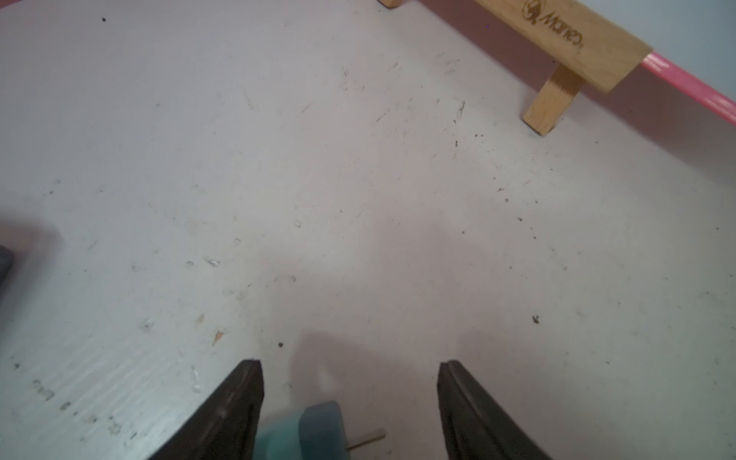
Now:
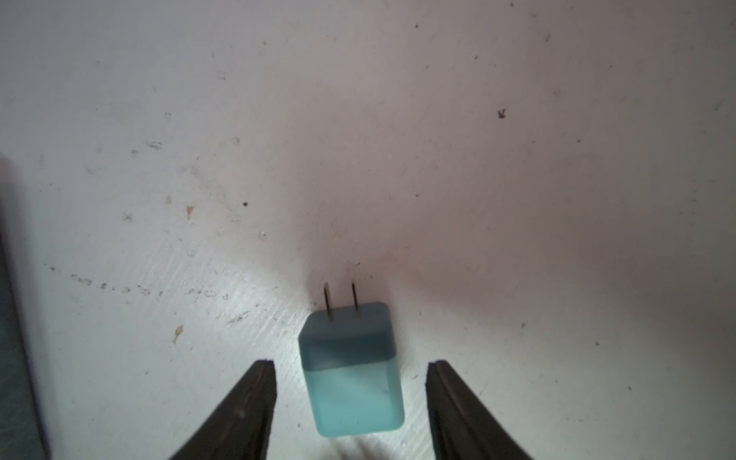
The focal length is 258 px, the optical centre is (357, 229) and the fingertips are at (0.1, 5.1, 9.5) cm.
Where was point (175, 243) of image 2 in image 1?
[184, 371]
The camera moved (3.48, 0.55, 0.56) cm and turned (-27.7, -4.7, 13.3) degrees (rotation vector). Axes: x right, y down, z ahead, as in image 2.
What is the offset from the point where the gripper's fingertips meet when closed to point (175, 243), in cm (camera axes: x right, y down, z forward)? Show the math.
In image 1: (184, 371)
Lens distortion: small
With the camera's turn undone = (184, 371) rotated by (27.7, 4.7, -13.3) degrees = (252, 258)
Disparity in x = 252 - 175 = 77 px
Pixels from centre = 252 - 357 = -105 px
Depth = (focal length * move right - pixels from centre * move ahead) / disparity = (258 * 3.48 - (-105) * 0.56) / 77 = (897.84 - (-58.8)) / 77 = 956.64 / 77 = 12.4 cm
Right of the camera = (x - centre x) * depth / focal length = (175 - 357) * 12.4 / 258 = -8.7 cm
Down from the camera = (y - centre y) * depth / focal length = (243 - 229) * 12.4 / 258 = 0.7 cm
Offset = (right, down, depth) - fingertips = (-8.7, 0.7, 12.4) - (0.1, 5.1, 9.5) = (-8.8, -4.4, 2.9) cm
Is that point where the fingertips would close? no
